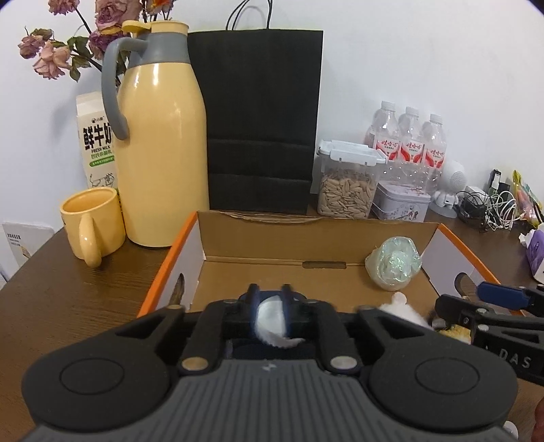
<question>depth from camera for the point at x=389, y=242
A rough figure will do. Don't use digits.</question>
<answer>Twenty-seven centimetres.</answer>
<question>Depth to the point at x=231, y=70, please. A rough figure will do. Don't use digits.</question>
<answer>Thirty-six centimetres.</answer>
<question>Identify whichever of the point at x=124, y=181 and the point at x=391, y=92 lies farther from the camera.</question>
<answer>The point at x=391, y=92.</answer>
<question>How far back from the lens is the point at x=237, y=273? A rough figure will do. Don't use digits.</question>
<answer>Thirty centimetres.</answer>
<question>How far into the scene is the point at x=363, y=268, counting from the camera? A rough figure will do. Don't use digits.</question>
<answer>Thirty-two centimetres.</answer>
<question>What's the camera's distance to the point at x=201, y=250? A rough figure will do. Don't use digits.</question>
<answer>Thirty centimetres.</answer>
